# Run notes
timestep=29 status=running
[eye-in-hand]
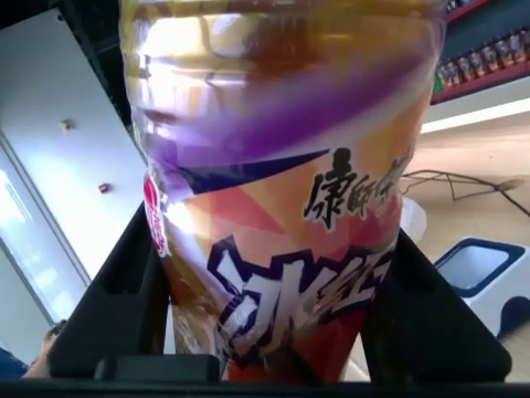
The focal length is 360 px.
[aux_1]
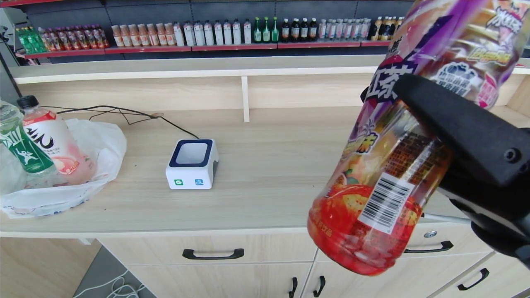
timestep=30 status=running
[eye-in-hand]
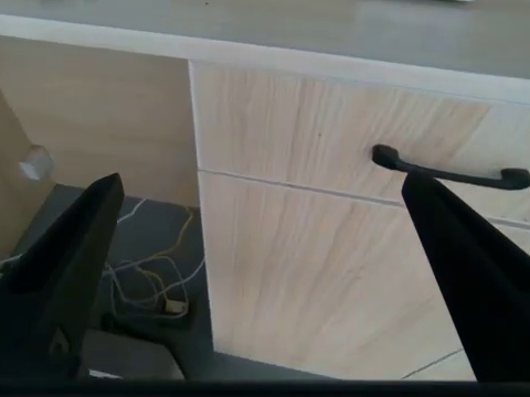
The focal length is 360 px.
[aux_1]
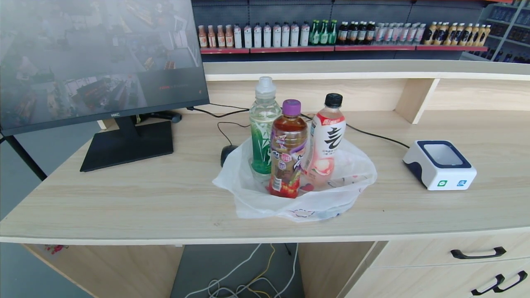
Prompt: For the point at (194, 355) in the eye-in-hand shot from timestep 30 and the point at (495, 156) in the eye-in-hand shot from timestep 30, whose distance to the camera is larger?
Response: the point at (194, 355) in the eye-in-hand shot from timestep 30

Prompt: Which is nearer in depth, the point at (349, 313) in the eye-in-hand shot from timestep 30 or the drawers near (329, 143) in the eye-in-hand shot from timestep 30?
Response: the drawers near (329, 143) in the eye-in-hand shot from timestep 30

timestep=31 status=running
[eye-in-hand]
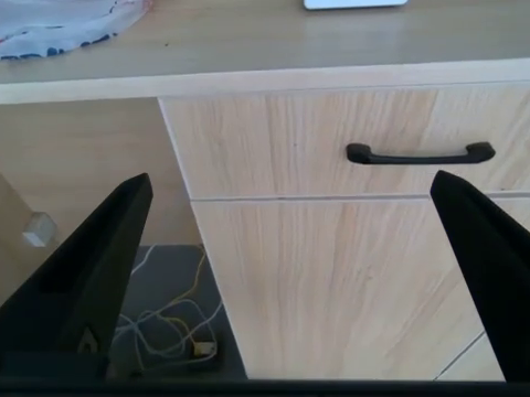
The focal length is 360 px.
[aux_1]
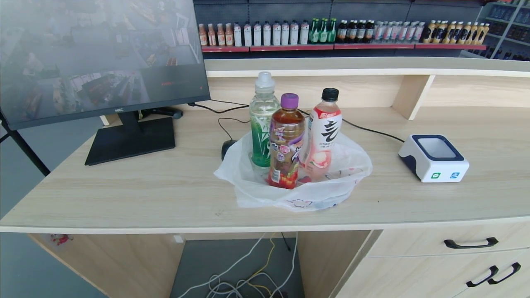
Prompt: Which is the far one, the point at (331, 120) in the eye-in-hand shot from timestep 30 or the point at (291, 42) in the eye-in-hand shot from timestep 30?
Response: the point at (331, 120) in the eye-in-hand shot from timestep 30

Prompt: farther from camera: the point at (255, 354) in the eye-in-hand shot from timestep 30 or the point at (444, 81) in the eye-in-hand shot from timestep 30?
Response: the point at (255, 354) in the eye-in-hand shot from timestep 30

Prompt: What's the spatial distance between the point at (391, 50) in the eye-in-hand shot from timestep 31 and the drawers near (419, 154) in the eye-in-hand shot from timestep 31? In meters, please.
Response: 0.111 meters

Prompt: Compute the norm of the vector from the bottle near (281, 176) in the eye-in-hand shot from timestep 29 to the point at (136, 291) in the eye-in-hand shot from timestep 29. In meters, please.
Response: 0.045 meters

